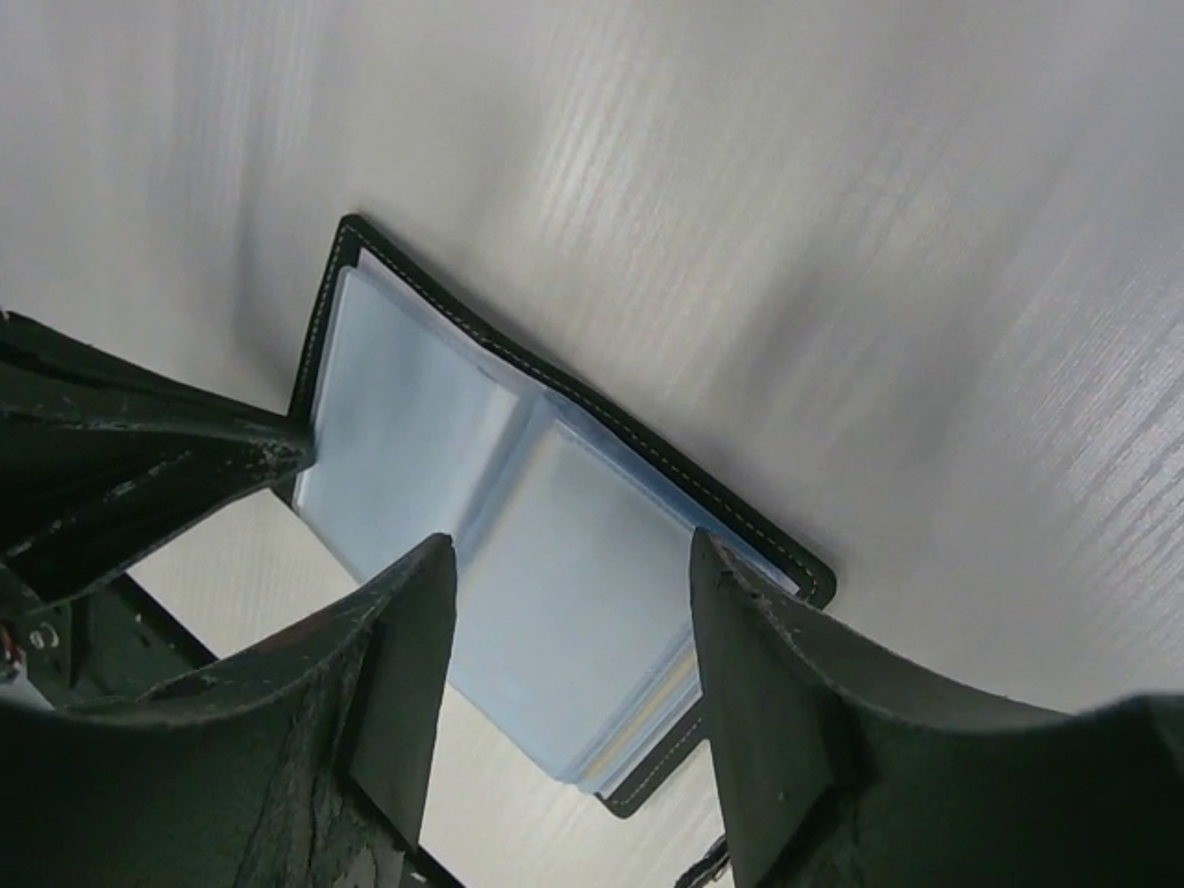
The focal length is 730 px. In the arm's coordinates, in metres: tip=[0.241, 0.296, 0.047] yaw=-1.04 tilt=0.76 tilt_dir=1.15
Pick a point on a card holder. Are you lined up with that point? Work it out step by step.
Card holder: at (450, 430)
Spot straight below the gripper: (632, 506)
Error right in the picture ≈ -0.058 m
Error up in the picture ≈ 0.011 m
Picture right, in the arm's axes = (cos(yaw), sin(yaw)) = (cos(-1.04), sin(-1.04)) = (0.506, -0.862)
Picture up, in the arm's axes = (-sin(yaw), cos(yaw)) = (0.862, 0.506)
Move = error right × picture right + error up × picture up = -0.058 × (0.506, -0.862) + 0.011 × (0.862, 0.506) = (-0.020, 0.056) m
Target = tip + move = (0.241, 0.296) + (-0.020, 0.056) = (0.221, 0.352) m
Length of the move = √((-0.020)² + 0.056²) = 0.059 m
Lined up (within 0.02 m)? 0.059 ≥ 0.02, so no
